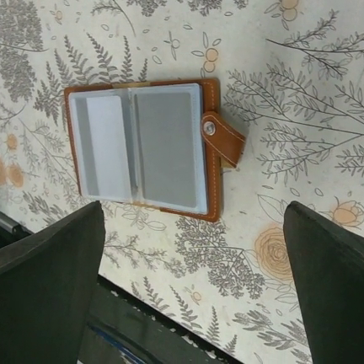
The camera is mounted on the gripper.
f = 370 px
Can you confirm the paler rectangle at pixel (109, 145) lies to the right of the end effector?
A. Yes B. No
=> B
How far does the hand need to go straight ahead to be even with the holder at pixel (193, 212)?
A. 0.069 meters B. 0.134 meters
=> A
